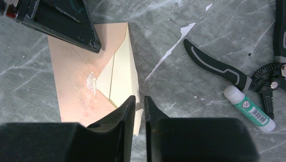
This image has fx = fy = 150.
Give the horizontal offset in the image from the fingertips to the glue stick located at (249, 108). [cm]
Right by 13.9 cm
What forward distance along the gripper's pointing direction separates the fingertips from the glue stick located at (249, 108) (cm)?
Approximately 1.1 cm
